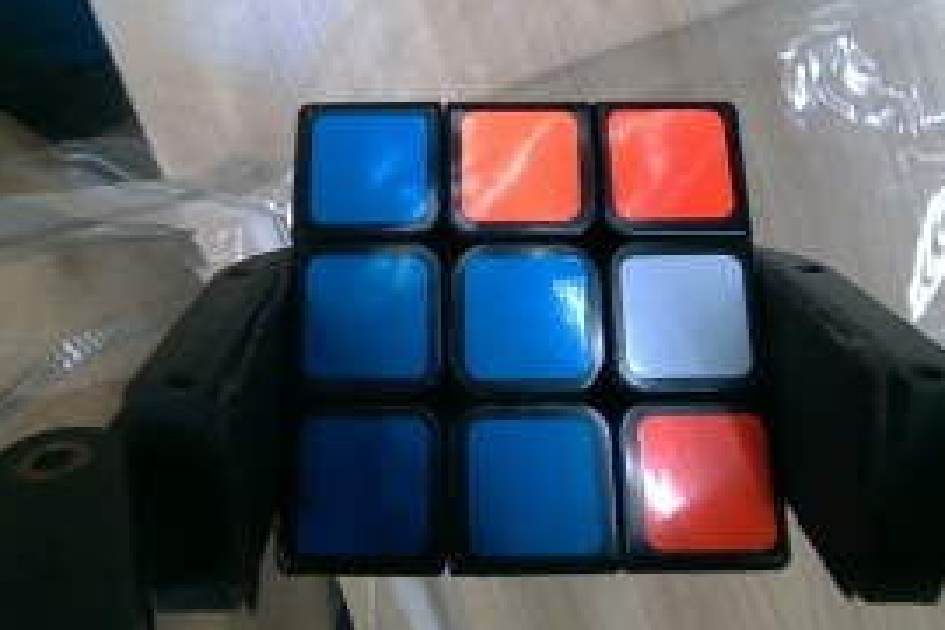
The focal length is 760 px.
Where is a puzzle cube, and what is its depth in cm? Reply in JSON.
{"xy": [537, 334], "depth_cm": 8.9}
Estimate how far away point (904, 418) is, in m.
0.066
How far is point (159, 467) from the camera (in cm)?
6.7
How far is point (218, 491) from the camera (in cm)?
6.7
